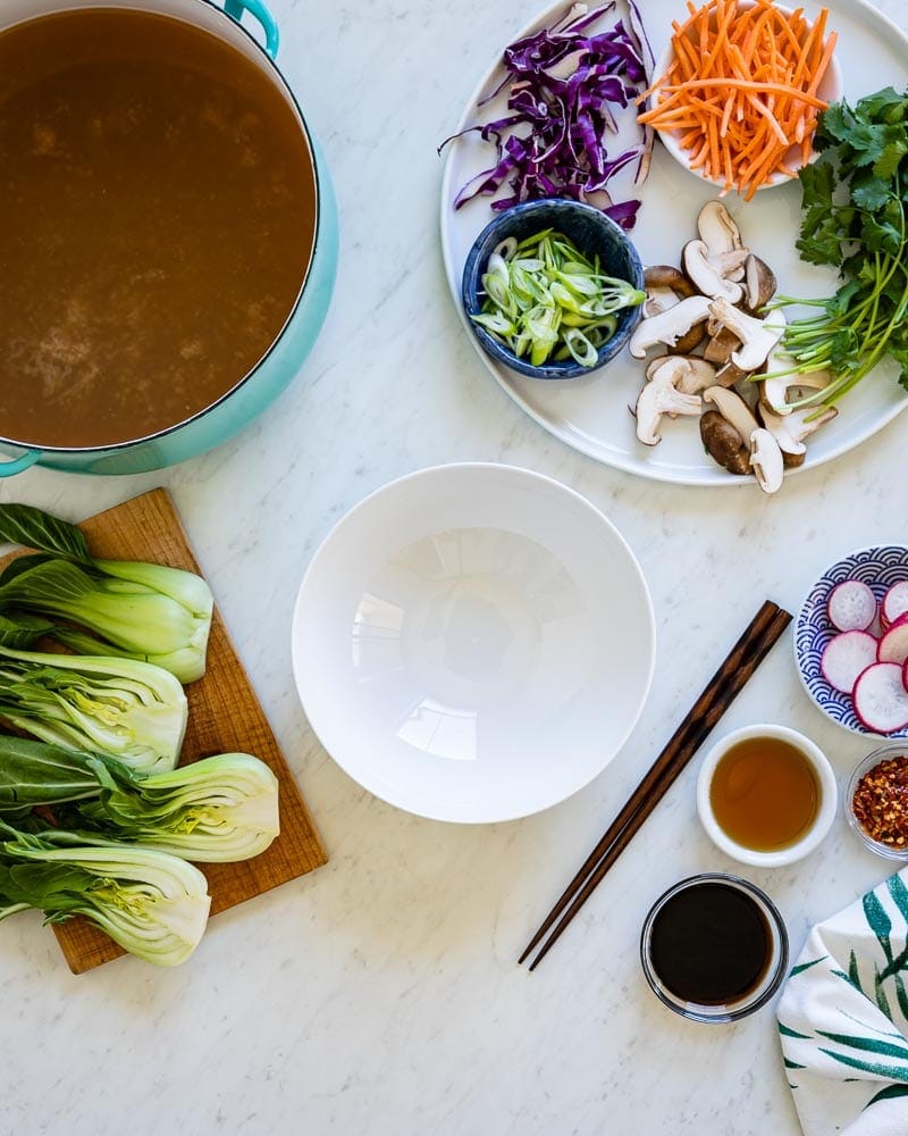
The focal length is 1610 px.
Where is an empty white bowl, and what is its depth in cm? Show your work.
Position in the image: (473, 641)
Opposite edges: (296, 682), (650, 603)
Size in the image = √((650 - 296)² + (682 - 603)²) = 363 px
Real size ≈ 18.6 cm
Distance from the camera = focal length · real size / size in the image = 1610 · 18.6 / 363 = 82.5 cm
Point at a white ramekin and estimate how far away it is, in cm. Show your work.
Position in the image: (821, 812)
Opposite edges: (715, 744), (818, 844)
Size in the image = √((818 - 715)² + (844 - 744)²) = 144 px
Real size ≈ 7.4 cm
Distance from the camera = focal length · real size / size in the image = 1610 · 7.4 / 144 = 82.7 cm
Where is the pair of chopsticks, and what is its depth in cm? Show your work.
Position in the image: (664, 770)
Opposite edges: (521, 961), (780, 610)
Size in the image = √((780 - 521)² + (961 - 610)²) = 436 px
Real size ≈ 22.6 cm
Distance from the camera = focal length · real size / size in the image = 1610 · 22.6 / 436 = 83.5 cm
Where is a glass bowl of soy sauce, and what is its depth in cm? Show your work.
Position in the image: (714, 947)
Opposite edges: (696, 876), (732, 1020)
Size in the image = √((732 - 696)² + (1020 - 876)²) = 148 px
Real size ≈ 7.7 cm
Distance from the camera = focal length · real size / size in the image = 1610 · 7.7 / 148 = 83.8 cm
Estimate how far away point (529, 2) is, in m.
0.831
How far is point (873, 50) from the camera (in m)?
0.818
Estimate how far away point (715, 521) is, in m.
0.846
